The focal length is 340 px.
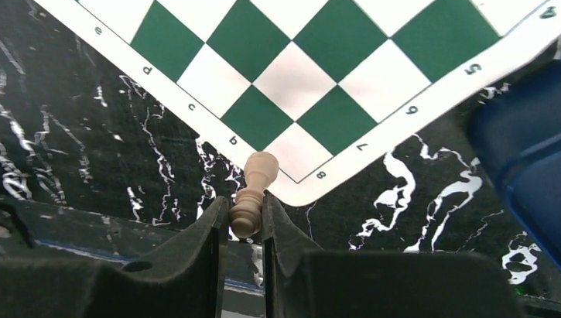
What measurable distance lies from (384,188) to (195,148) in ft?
0.463

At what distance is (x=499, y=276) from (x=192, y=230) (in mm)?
84

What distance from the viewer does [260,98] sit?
0.216m

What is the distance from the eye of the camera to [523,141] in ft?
0.516

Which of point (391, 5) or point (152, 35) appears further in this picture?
point (152, 35)

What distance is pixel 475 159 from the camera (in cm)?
21.6

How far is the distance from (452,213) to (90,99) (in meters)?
0.276

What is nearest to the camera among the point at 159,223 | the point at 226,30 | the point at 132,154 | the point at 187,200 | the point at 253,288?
the point at 226,30

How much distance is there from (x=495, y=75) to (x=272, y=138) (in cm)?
13.2

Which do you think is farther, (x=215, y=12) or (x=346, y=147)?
(x=346, y=147)

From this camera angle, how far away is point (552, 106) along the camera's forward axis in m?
0.160

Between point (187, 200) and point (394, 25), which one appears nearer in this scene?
point (394, 25)

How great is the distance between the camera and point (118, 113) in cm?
24.4

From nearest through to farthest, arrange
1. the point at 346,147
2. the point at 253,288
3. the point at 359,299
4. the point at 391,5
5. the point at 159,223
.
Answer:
the point at 359,299
the point at 391,5
the point at 346,147
the point at 159,223
the point at 253,288

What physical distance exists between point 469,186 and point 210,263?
0.199 metres

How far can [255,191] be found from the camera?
0.504 feet

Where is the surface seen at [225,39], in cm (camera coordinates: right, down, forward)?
(-3.3, -7.1, 19.7)

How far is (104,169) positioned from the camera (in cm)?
28.1

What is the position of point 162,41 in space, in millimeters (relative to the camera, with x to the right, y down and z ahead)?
(-73, -73, 205)

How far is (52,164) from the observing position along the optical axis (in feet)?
0.952

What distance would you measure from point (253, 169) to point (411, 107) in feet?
0.337

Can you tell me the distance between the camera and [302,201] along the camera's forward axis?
260 mm

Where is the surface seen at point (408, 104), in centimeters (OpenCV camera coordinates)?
(7.5, -3.2, 20.1)
